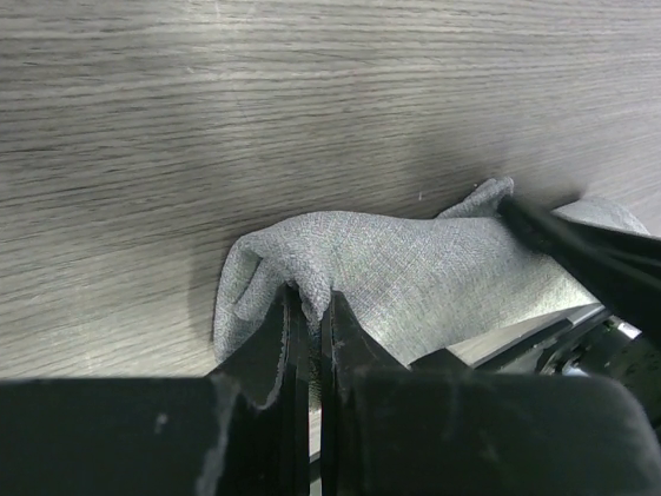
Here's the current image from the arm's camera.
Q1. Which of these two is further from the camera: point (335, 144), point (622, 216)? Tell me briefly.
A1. Between point (335, 144) and point (622, 216), the greater distance from the camera belongs to point (622, 216).

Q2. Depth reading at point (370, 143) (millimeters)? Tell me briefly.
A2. Looking through the camera, point (370, 143) is about 147 mm away.

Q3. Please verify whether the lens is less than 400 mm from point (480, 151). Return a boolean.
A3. True

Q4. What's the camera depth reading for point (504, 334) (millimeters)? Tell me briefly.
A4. The depth of point (504, 334) is 350 mm.

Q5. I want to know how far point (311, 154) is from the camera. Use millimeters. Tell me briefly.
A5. The range from the camera to point (311, 154) is 135 mm.

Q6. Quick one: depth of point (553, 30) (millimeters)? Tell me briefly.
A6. In camera coordinates, point (553, 30) has a depth of 167 mm.

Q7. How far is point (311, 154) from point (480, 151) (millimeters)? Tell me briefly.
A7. Point (311, 154) and point (480, 151) sit about 84 mm from each other.

